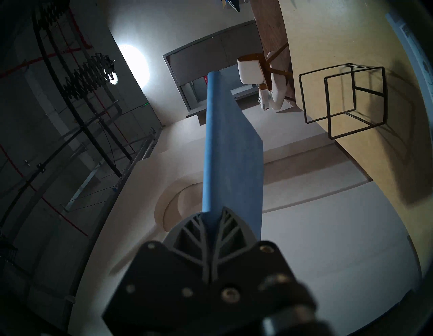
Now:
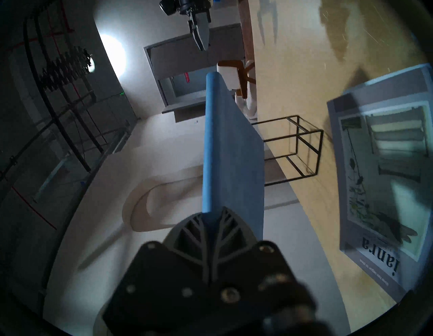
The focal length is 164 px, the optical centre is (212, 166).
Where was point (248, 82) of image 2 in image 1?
[272, 73]
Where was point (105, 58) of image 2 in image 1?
[127, 69]
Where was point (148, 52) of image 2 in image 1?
[167, 60]
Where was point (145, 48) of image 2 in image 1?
[165, 56]
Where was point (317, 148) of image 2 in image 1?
[381, 91]
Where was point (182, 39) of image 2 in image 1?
[199, 42]
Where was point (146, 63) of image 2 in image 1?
[167, 71]
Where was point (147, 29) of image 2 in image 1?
[164, 37]
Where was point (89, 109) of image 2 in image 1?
[116, 121]
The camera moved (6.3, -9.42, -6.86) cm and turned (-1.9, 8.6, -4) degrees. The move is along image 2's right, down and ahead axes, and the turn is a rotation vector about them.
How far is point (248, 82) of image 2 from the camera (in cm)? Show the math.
In image 1: (272, 73)
Lens distortion: too large to triangulate
Estimated depth: about 225.0 cm
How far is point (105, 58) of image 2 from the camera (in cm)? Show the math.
In image 1: (127, 69)
Lens distortion: too large to triangulate
Estimated depth: about 383.4 cm
